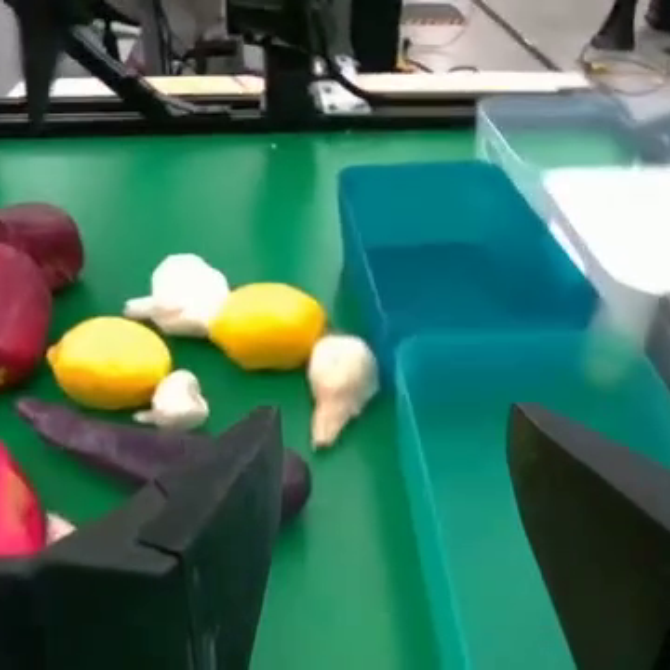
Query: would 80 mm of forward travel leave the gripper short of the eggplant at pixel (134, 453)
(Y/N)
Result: Y
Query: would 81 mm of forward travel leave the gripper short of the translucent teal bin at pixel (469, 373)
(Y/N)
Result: Y
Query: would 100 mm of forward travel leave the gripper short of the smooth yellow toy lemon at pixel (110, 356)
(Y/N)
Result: Y
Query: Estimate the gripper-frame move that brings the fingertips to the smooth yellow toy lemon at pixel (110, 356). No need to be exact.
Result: It's 13 cm to the left, 7 cm down and 21 cm forward in the gripper's frame.
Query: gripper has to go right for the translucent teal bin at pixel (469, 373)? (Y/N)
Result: Y
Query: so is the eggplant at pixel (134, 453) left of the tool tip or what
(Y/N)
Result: Y
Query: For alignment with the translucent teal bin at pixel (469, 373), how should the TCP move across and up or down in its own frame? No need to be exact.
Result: The sideways and vertical offset from the gripper's axis to the translucent teal bin at pixel (469, 373) is 6 cm to the right and 8 cm down.
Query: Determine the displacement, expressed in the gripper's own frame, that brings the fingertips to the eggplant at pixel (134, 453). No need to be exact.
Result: The fingertips will meet the eggplant at pixel (134, 453) after a gripper-frame move of 11 cm to the left, 10 cm down and 16 cm forward.
